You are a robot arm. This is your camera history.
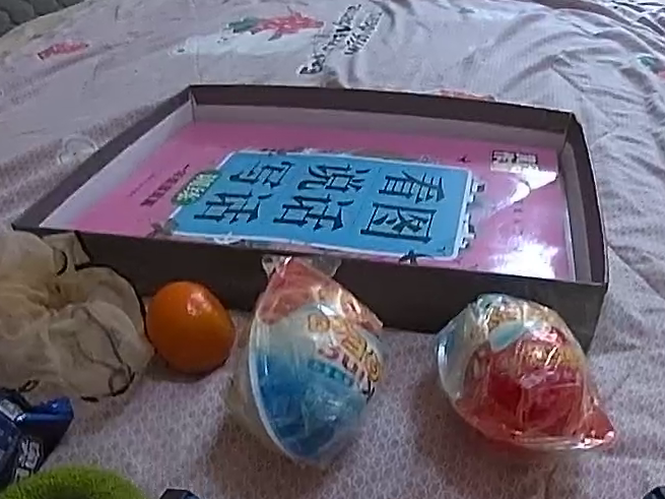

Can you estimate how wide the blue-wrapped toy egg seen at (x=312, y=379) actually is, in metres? 0.044
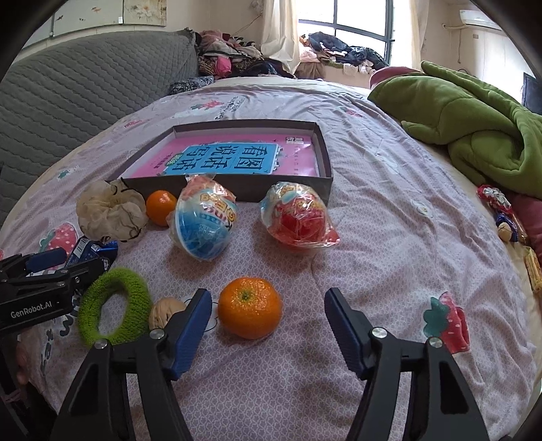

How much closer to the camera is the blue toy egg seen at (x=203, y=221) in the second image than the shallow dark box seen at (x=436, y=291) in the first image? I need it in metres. 0.123
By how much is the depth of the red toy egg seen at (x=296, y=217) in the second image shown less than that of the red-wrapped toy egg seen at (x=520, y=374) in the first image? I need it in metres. 0.054
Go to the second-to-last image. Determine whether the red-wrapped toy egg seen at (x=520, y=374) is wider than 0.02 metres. Yes.
